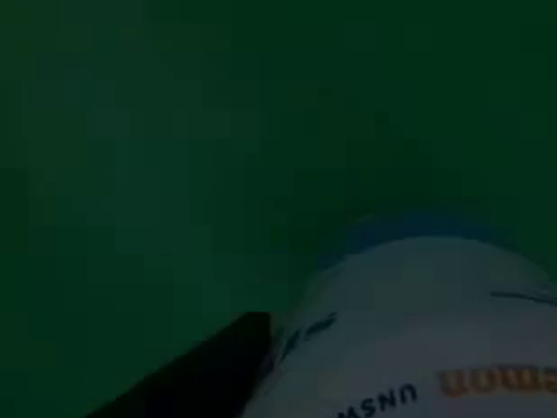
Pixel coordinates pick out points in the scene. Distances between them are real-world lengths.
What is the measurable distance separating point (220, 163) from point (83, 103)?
0.05 metres

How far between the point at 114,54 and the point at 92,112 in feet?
0.07

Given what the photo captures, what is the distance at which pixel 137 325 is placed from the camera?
0.695ft

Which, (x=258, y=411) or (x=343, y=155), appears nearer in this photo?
(x=258, y=411)

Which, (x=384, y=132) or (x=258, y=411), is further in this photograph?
(x=384, y=132)

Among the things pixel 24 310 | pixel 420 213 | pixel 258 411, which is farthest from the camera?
pixel 24 310

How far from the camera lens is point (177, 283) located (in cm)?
20.8

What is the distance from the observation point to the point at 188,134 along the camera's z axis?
201 millimetres

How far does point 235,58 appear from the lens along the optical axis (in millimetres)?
197

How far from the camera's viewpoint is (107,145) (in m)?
0.20

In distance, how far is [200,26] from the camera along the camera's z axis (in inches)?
7.75

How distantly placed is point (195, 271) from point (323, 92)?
0.07 metres

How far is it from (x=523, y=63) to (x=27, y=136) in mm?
165

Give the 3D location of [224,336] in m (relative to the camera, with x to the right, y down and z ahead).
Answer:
(-0.008, 0.020, 0.095)

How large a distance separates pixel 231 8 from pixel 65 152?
72 mm

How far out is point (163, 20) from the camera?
198 millimetres

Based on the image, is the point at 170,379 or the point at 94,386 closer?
the point at 170,379

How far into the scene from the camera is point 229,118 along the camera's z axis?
0.20 m

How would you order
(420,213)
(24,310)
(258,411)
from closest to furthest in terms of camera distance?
(258,411), (420,213), (24,310)

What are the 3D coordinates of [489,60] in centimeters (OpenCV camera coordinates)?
(7.0, -5.0, 18.8)

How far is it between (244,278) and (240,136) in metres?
0.05

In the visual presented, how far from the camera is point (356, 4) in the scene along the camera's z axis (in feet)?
0.62

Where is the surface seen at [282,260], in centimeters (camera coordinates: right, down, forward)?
(0.2, 1.8, 20.3)
